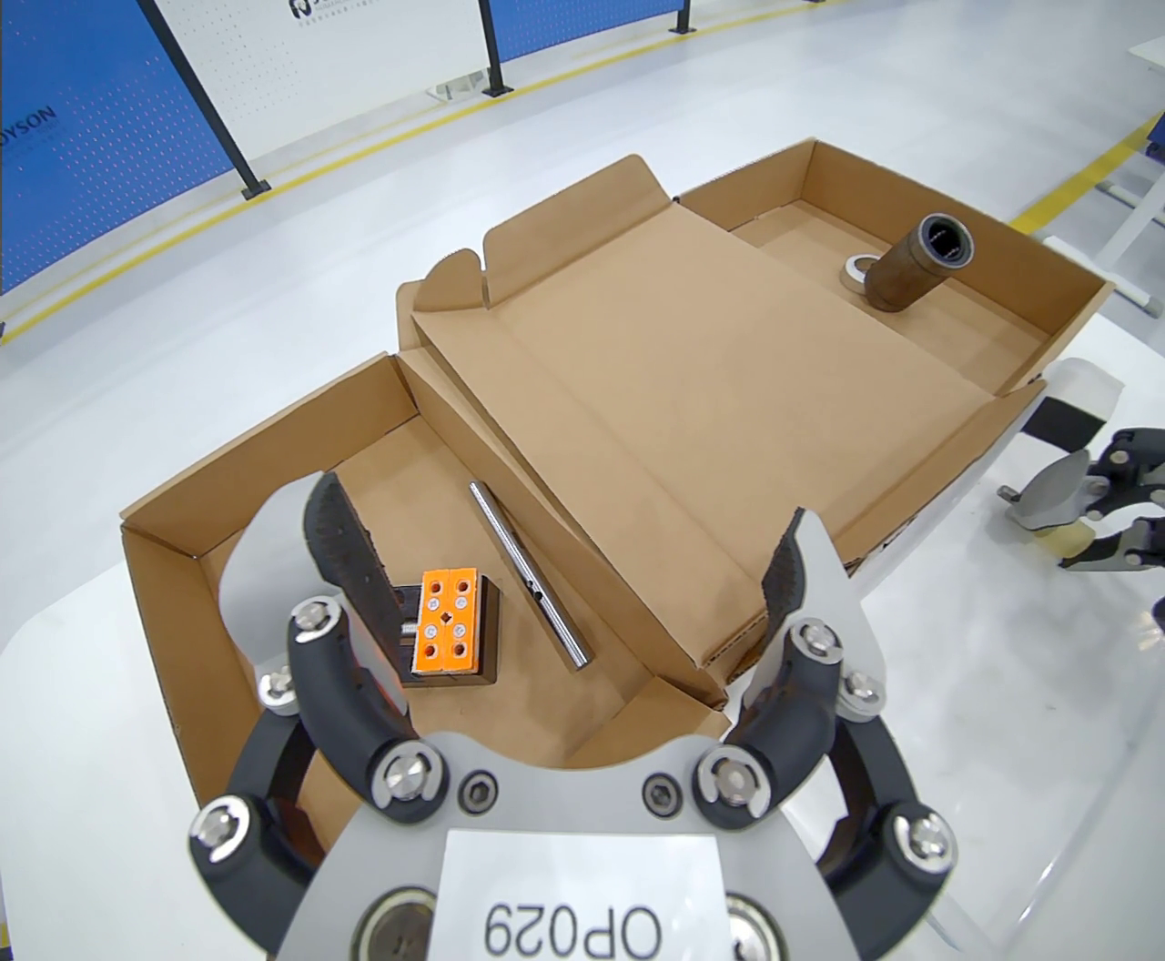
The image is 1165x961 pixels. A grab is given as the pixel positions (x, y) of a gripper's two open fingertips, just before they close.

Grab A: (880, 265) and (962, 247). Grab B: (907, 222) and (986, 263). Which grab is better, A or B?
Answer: A

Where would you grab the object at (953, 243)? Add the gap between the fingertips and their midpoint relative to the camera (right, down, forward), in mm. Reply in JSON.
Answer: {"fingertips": [[891, 237], [968, 288]], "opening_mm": 83, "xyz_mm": [310, -194, 352]}

